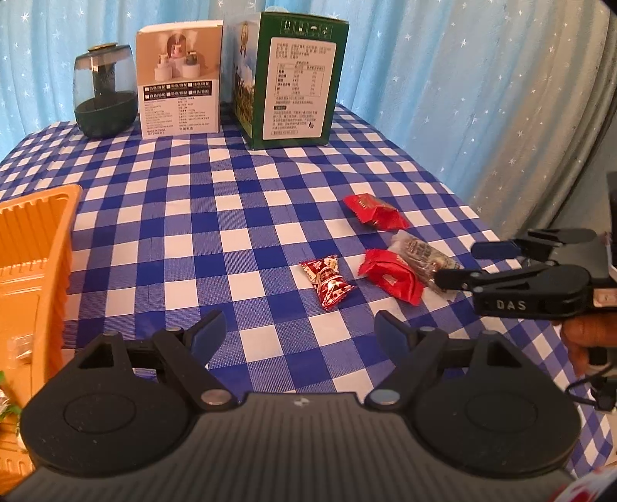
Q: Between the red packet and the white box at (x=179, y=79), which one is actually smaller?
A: red packet
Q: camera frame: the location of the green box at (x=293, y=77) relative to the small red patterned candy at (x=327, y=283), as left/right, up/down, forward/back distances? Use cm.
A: left: 3.2, up: 25.7, forward: 10.7
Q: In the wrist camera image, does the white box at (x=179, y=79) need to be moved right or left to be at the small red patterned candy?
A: right
